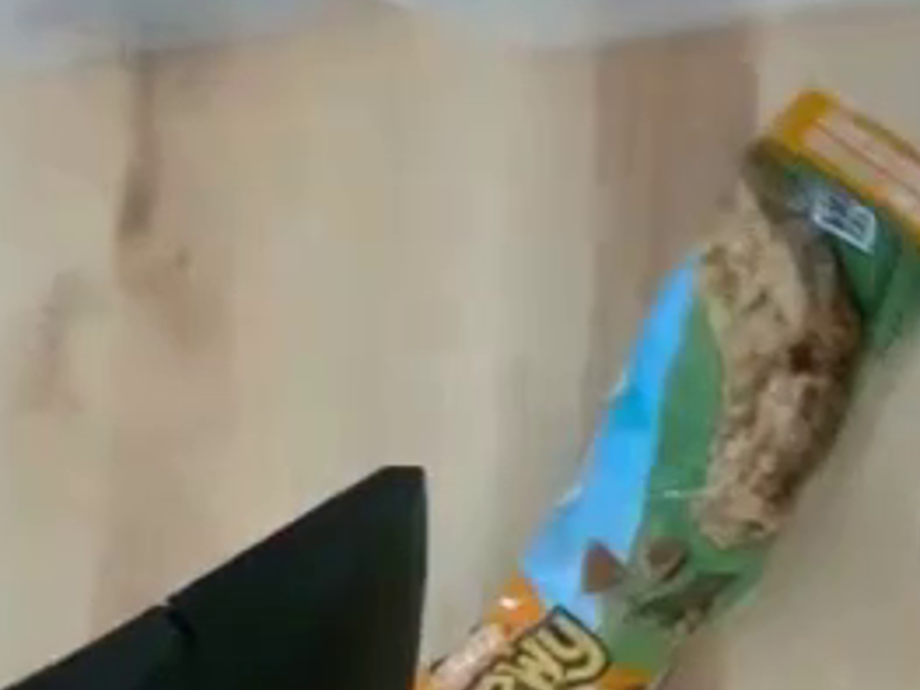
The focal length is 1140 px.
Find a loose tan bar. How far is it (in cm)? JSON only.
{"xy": [687, 485], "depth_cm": 16.9}
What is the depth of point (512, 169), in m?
0.213
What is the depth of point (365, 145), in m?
0.222
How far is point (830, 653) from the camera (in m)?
0.185
